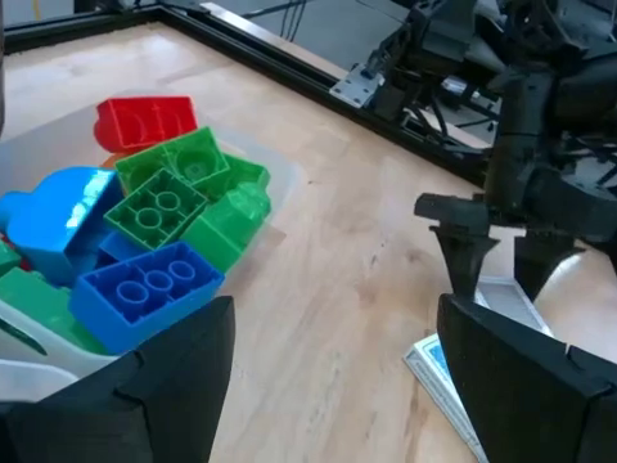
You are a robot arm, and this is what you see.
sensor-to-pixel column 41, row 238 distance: 20.3 centimetres
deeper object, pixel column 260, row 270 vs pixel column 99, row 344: Pixel column 260, row 270
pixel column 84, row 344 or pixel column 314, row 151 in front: Pixel column 84, row 344
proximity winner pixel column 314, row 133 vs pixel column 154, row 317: Pixel column 154, row 317
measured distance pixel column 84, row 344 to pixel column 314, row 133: 40.3 centimetres
